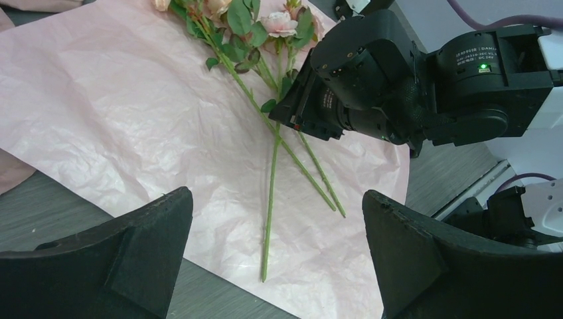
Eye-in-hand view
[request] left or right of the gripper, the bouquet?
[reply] Left
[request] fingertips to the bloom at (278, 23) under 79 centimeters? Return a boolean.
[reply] True
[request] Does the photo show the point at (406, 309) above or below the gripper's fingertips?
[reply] Below
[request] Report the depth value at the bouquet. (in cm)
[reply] 43.3 centimeters
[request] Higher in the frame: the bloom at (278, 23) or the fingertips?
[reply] The bloom at (278, 23)
